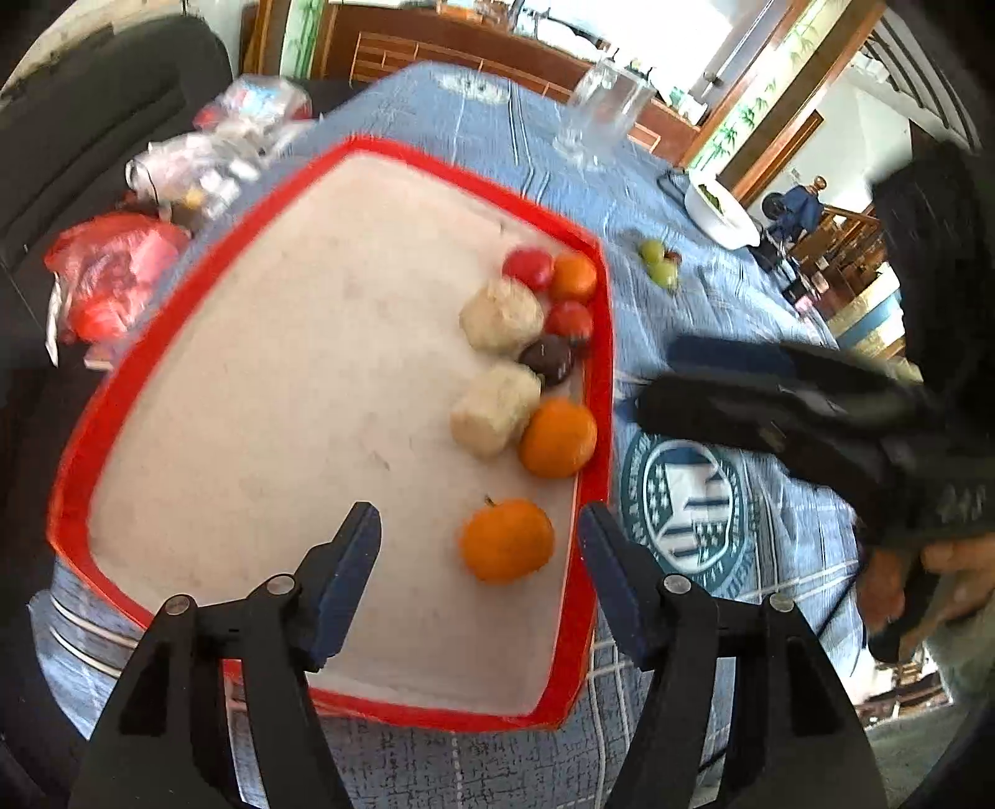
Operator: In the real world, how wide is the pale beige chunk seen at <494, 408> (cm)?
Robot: approx. 3.0 cm
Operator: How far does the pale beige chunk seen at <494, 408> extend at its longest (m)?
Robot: approx. 0.045 m
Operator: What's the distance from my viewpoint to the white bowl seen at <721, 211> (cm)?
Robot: approx. 43.1 cm
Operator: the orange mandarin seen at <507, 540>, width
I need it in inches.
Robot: approx. 1.4 in
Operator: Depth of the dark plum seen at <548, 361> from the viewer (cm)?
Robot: approx. 19.0 cm
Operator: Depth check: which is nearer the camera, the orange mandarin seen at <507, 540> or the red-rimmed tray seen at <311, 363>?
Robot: the orange mandarin
